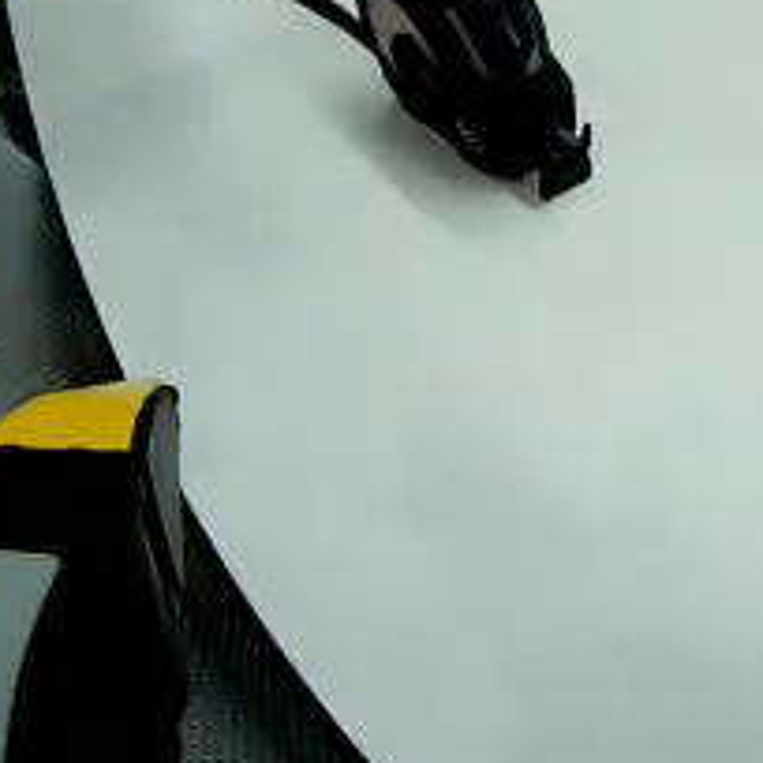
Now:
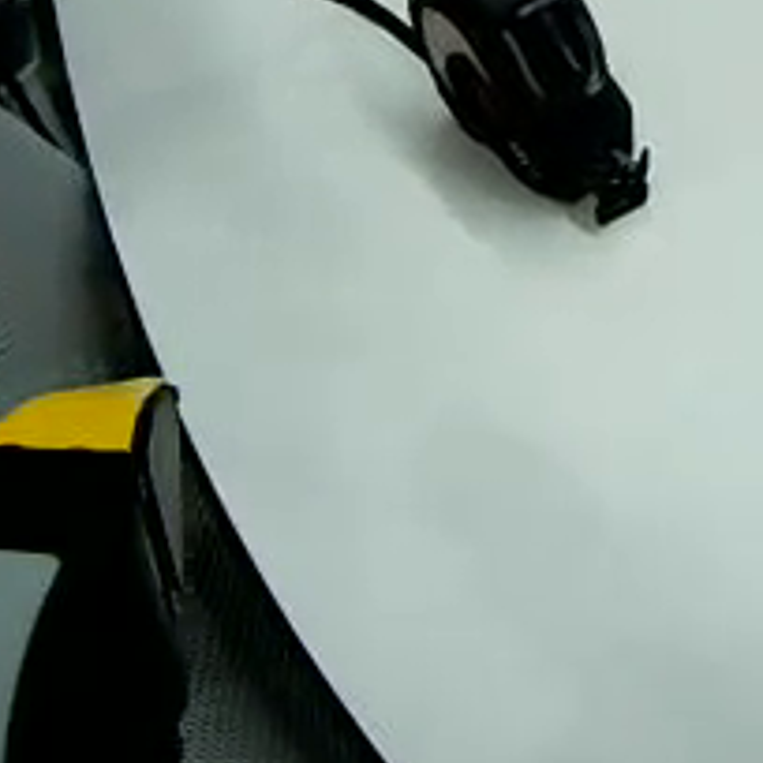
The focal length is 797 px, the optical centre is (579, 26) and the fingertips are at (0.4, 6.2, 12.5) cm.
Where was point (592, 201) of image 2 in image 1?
[535, 177]
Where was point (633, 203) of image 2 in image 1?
[577, 179]
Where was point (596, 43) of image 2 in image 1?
[537, 20]
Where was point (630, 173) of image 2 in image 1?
[572, 149]
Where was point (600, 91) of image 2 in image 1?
[541, 68]
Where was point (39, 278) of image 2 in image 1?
[1, 275]
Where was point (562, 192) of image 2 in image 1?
[507, 170]
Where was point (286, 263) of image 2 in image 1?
[240, 250]
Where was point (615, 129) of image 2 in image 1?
[557, 106]
